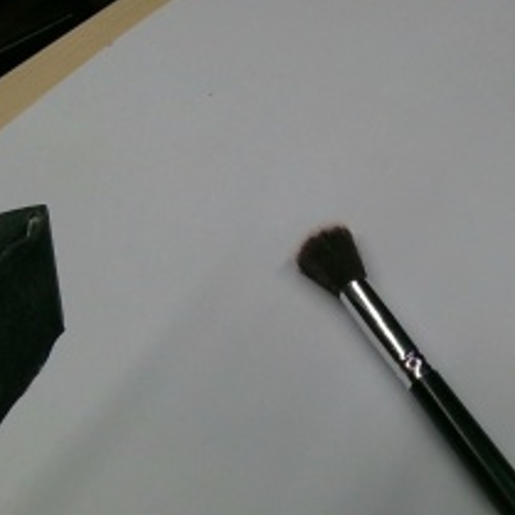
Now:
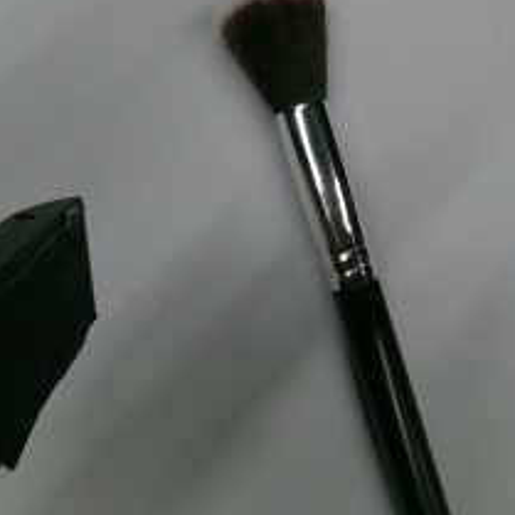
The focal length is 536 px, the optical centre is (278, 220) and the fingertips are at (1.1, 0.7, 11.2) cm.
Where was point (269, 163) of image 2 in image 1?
[344, 330]
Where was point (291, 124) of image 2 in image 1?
[349, 295]
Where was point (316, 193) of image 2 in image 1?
[376, 327]
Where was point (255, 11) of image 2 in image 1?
[311, 243]
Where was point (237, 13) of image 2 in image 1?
[302, 249]
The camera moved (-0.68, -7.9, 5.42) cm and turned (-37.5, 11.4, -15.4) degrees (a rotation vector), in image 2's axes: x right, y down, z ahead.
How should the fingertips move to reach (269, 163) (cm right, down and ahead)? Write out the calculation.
Match in image 1: (344, 330)
Lens distortion: small
Corrected for the turn = (344, 330) rotated by (37.5, -11.4, 15.4) degrees = (253, -37)
Parallax in y = -37 - 163 = -200 px
Pixels from centre = -37 - 220 = -257 px
Depth = (focal length * move down - pixels from centre * move ahead) / parallax = (536 * (-7.9) - (-257) * 5.42) / (-200) = (-4234.4 - (-1392.94)) / (-200) = -2841.46 / (-200) = 14.2 cm
Right of the camera = (x - centre x) * depth / focal length = (269 - 278) * 14.2 / 536 = -0.2 cm
Down from the camera = (y - centre y) * depth / focal length = (163 - 220) * 14.2 / 536 = -1.5 cm
Offset = (right, down, depth) - fingertips = (-0.2, -1.5, 14.2) - (1.1, 0.7, 11.2) = (-1.3, -2.2, 3.0) cm
Would closing now pinch that exact spot? no
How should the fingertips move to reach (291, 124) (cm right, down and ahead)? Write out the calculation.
Match in image 1: (349, 295)
Lens distortion: small
Corrected for the turn = (349, 295) rotated by (37.5, -11.4, 15.4) degrees = (269, -76)
Parallax in y = -76 - 124 = -200 px
Pixels from centre = -76 - 220 = -296 px
Depth = (focal length * move down - pixels from centre * move ahead) / parallax = (536 * (-7.9) - (-296) * 5.42) / (-200) = (-4234.4 - (-1604.32)) / (-200) = -2630.08 / (-200) = 13.2 cm
Right of the camera = (x - centre x) * depth / focal length = (291 - 278) * 13.2 / 536 = 0.3 cm
Down from the camera = (y - centre y) * depth / focal length = (124 - 220) * 13.2 / 536 = -2.4 cm
Offset = (right, down, depth) - fingertips = (0.3, -2.4, 13.2) - (1.1, 0.7, 11.2) = (-0.8, -3.1, 2.0) cm
Would closing now pinch that exact spot? no
